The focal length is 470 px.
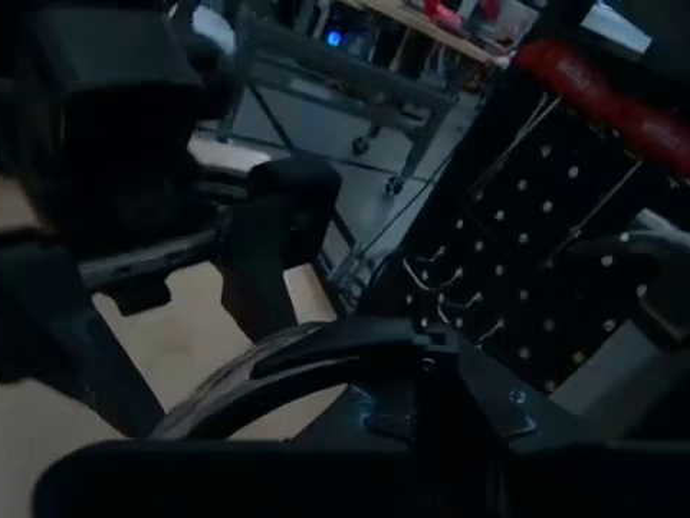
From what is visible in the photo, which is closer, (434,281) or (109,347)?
(109,347)

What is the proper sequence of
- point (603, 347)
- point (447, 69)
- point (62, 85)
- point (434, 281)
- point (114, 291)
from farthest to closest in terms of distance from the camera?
1. point (447, 69)
2. point (434, 281)
3. point (603, 347)
4. point (114, 291)
5. point (62, 85)

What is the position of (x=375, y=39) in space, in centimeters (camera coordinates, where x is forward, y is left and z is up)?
(275.6, -18.7, 129.9)

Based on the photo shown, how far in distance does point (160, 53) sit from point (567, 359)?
31.4 centimetres

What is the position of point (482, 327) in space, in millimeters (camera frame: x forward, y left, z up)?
(396, -119, -59)

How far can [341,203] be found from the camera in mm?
2752

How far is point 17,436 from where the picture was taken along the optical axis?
0.323m

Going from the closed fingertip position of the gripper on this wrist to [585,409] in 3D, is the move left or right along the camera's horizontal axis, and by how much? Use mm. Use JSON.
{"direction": "right", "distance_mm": 104}

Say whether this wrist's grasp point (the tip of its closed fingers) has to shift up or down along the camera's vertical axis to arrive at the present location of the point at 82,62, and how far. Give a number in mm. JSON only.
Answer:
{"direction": "up", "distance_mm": 82}

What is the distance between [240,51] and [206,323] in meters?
2.136

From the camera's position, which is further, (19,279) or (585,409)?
(585,409)

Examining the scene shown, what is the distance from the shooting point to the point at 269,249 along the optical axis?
206 millimetres

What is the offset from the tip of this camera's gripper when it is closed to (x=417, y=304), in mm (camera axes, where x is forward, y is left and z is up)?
(348, -55, -26)

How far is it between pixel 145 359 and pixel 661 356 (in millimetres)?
379

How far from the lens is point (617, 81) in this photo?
0.979ft

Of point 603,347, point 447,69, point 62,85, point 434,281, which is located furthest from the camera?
point 447,69

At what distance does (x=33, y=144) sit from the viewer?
0.182 meters

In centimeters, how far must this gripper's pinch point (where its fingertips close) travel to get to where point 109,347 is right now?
10.7

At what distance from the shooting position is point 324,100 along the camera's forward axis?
283.4 cm

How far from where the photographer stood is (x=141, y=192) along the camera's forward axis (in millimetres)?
196

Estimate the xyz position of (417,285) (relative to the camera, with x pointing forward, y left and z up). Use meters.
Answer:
(0.451, -0.071, -0.026)

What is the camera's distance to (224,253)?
0.205 m

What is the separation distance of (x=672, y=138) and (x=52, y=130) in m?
0.310

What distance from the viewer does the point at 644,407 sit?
0.229 m

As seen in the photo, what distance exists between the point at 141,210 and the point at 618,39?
0.329 m

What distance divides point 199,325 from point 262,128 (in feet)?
9.336

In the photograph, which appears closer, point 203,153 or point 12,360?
point 12,360
